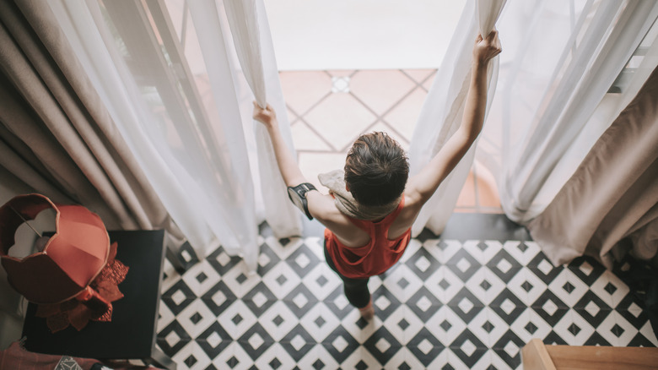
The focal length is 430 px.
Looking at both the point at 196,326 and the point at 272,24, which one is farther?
the point at 272,24

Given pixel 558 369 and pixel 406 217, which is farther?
pixel 558 369

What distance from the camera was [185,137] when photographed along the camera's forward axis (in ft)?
4.58

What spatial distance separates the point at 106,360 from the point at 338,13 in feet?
6.28

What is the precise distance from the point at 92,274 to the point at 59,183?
1.46 feet

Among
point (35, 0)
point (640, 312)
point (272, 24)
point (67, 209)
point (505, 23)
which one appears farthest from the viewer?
point (272, 24)

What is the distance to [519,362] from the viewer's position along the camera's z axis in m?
1.71

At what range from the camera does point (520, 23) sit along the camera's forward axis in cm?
147

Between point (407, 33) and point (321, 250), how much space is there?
1276 mm

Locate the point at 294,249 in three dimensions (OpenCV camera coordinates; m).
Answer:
(-0.16, 0.29, 1.96)

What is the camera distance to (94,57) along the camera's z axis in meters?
1.16

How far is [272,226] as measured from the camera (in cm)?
190

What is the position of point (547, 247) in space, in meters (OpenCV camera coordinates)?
(0.97, 0.27, 1.90)

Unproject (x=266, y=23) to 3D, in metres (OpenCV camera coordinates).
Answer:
(-0.17, -0.44, 1.16)

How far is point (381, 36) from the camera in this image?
7.78 feet

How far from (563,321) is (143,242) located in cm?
167

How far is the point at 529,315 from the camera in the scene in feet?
5.87

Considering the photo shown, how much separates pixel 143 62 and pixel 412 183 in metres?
0.79

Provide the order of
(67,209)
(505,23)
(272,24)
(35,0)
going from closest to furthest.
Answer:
(35,0), (67,209), (505,23), (272,24)

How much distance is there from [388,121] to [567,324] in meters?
1.24

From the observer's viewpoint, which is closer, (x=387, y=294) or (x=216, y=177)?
(x=216, y=177)

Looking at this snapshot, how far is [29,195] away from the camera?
114 cm

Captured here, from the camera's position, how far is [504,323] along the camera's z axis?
178 centimetres
